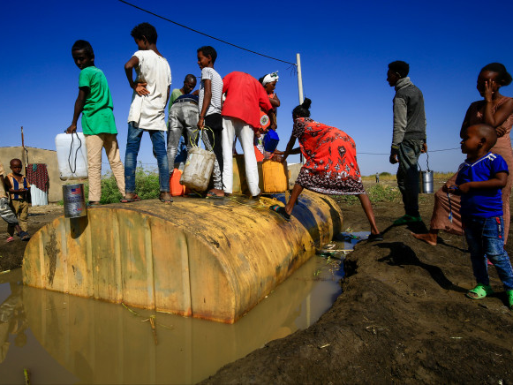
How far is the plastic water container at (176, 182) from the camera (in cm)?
477.0
